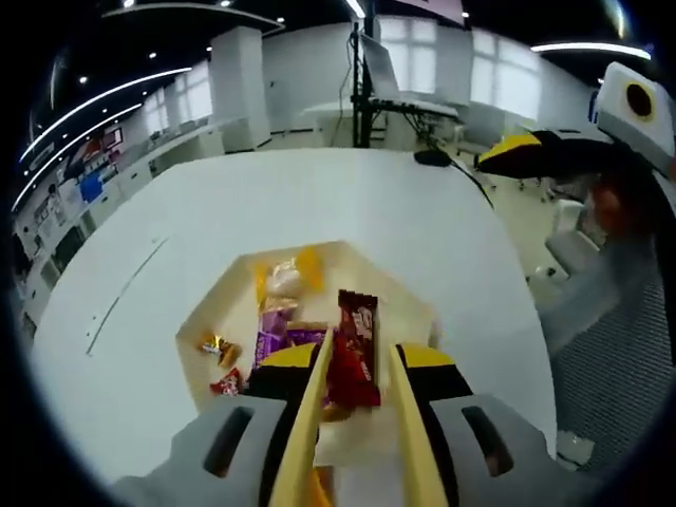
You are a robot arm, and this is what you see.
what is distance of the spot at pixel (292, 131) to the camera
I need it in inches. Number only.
160.5
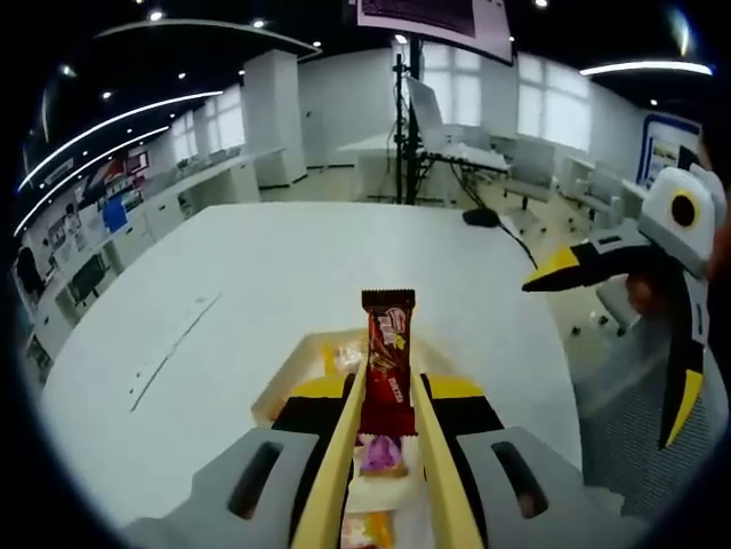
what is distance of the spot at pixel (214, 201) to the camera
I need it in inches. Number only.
96.5
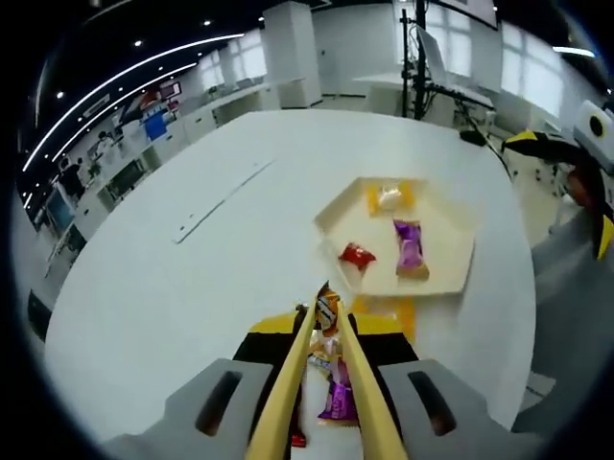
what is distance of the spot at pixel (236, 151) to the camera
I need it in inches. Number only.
21.9
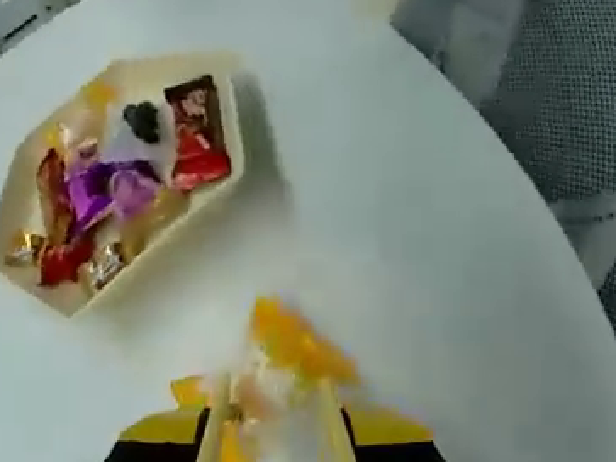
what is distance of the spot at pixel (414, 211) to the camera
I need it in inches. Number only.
7.4
